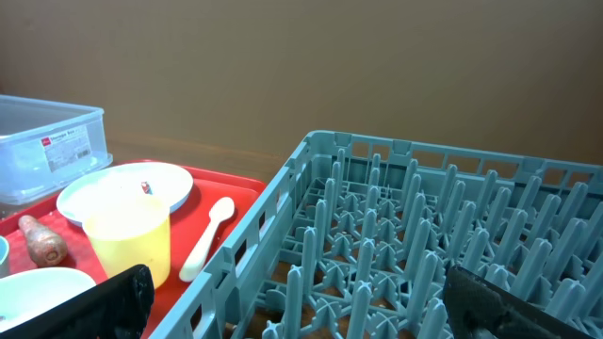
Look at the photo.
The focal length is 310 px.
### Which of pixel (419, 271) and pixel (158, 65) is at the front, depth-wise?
pixel (419, 271)

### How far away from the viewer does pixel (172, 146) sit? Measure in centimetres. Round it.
69 centimetres

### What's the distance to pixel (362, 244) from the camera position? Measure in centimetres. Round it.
34 centimetres

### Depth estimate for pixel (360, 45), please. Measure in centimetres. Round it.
54 centimetres

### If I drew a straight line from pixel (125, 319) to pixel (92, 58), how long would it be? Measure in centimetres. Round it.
81 centimetres

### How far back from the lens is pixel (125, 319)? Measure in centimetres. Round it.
8 centimetres

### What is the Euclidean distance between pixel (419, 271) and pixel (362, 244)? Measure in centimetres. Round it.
8 centimetres

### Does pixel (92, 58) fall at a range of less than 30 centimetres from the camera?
no

